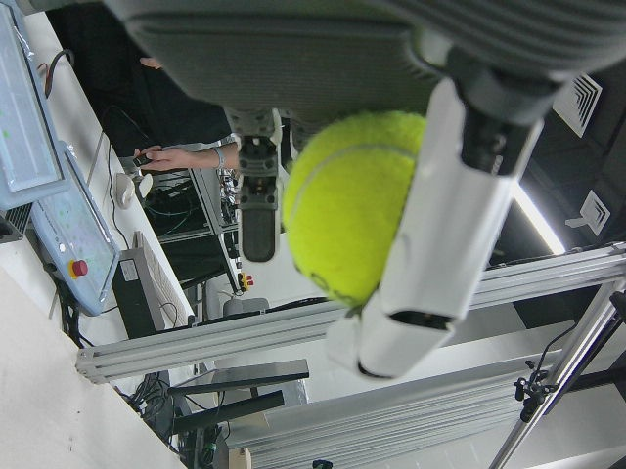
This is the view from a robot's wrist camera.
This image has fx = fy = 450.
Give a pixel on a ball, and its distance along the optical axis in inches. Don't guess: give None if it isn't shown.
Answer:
[358, 199], 5.1 inches
